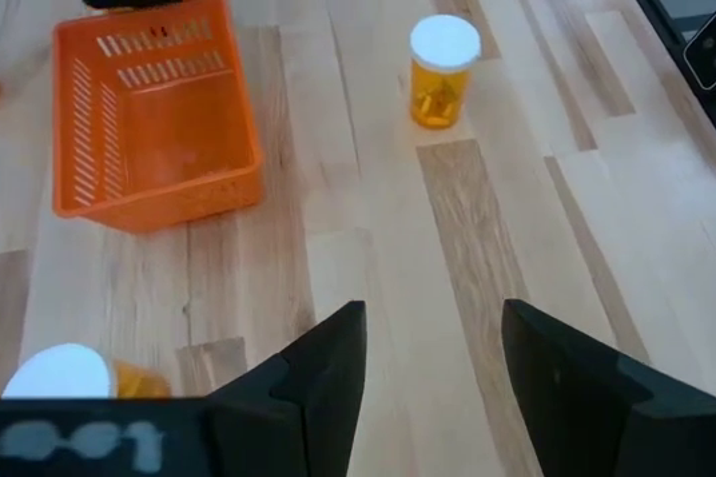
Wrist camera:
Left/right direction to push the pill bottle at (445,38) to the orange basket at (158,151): left.
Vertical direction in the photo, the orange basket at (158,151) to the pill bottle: up.
